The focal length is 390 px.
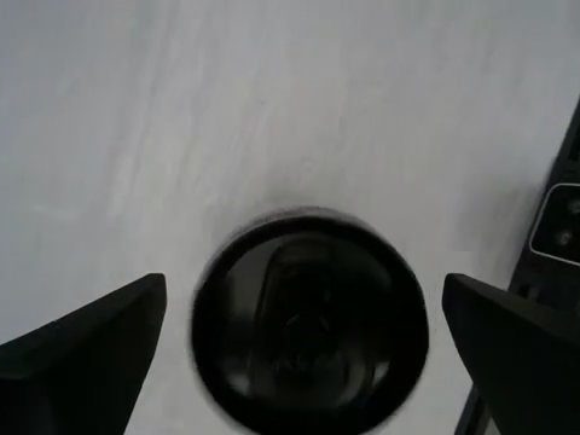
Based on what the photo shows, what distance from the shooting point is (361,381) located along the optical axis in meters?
0.088

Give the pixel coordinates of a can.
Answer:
[309,320]

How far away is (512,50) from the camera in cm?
24.1

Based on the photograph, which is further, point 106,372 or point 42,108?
point 42,108

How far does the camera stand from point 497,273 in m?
0.252

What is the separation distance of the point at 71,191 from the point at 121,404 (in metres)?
0.191

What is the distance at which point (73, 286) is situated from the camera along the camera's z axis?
0.239 meters

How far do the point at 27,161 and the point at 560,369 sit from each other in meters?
0.271

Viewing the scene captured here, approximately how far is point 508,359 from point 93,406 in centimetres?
8.3

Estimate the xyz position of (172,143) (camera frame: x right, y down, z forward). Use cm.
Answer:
(-7.2, -4.5, 23.5)

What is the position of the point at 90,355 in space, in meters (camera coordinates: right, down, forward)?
(-0.036, 0.025, 0.068)

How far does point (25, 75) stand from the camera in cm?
22.7

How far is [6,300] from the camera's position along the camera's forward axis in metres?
0.237

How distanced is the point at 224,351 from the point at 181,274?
163 millimetres

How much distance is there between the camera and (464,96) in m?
0.242

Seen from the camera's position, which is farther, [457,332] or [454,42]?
[454,42]

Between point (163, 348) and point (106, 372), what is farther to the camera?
point (163, 348)

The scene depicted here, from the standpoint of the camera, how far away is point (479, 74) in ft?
0.792
